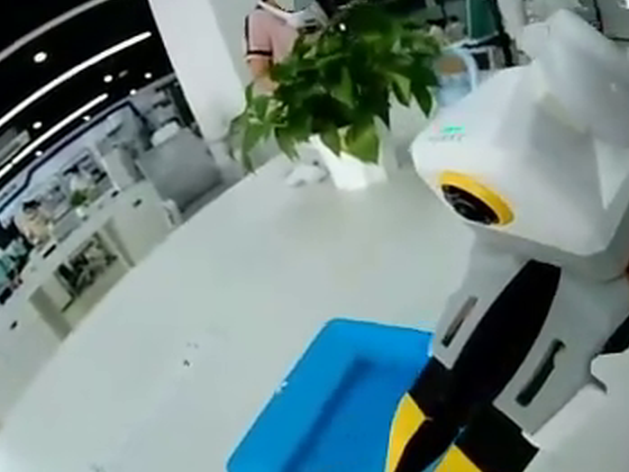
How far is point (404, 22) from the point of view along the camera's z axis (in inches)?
22.36

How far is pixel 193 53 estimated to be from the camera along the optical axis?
3.01 metres

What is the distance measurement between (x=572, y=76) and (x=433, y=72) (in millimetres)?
638

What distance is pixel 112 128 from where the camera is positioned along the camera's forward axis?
4899mm

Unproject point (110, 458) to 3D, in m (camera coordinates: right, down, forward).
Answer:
(-0.287, 0.261, 0.386)

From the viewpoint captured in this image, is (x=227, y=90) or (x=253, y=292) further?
(x=227, y=90)

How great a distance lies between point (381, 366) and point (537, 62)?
29.2cm

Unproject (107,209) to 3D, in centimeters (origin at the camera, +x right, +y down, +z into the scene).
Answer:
(-156.3, -25.5, 255.4)

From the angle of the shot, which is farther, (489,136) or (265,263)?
(265,263)

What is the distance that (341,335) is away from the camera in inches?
13.18

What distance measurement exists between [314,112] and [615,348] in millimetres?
579

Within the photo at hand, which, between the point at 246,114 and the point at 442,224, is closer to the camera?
the point at 442,224

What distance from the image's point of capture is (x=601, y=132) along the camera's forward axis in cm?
8.5

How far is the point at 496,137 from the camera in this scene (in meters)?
0.10

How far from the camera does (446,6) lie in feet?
16.82

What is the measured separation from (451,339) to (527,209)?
0.08 metres

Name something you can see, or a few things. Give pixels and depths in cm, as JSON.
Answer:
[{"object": "container", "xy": [328, 413], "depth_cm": 30.7}, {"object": "potted plant", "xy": [346, 94], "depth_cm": 51.8}]

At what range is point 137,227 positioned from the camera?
8.209 ft
